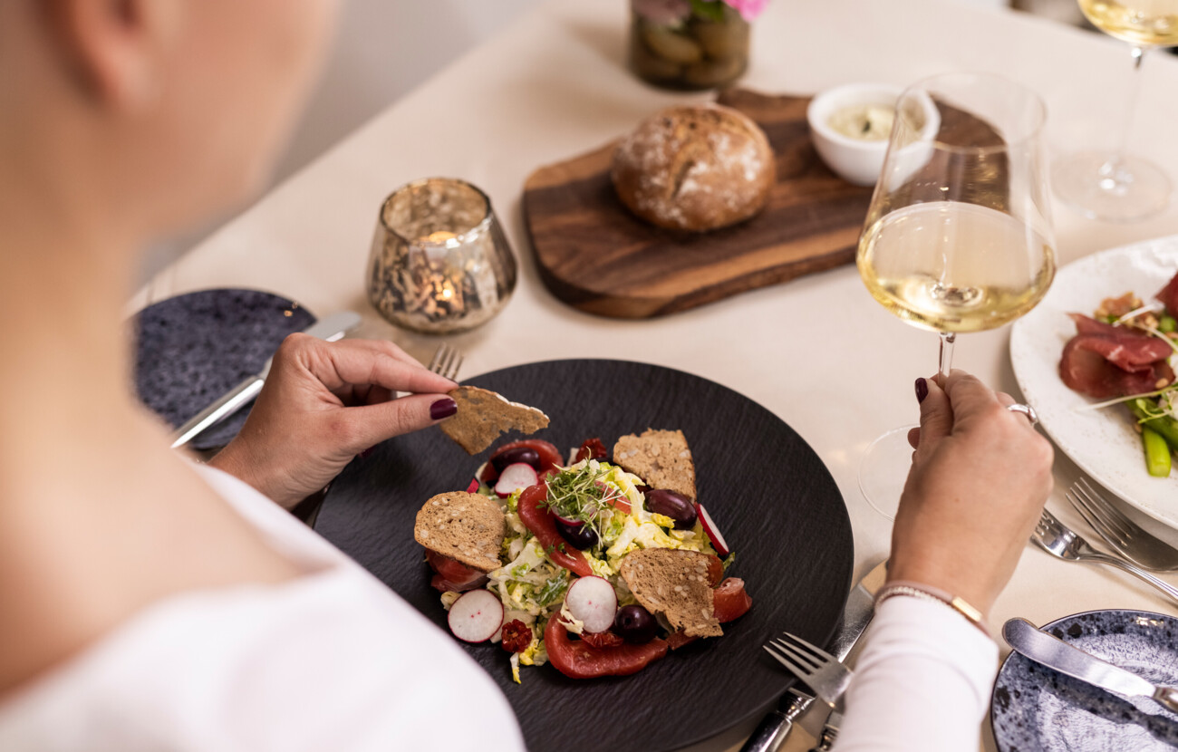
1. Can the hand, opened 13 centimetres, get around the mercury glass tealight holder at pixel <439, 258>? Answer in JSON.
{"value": true}
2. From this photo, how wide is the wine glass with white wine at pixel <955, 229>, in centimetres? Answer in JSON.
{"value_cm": 8.4}
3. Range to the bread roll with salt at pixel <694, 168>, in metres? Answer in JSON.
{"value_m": 0.788}
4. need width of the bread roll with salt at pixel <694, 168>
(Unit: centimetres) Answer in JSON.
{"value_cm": 9.7}
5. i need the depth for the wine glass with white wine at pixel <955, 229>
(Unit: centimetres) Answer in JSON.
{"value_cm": 59.5}
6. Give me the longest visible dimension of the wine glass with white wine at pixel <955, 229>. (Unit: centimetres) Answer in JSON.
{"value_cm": 20.0}
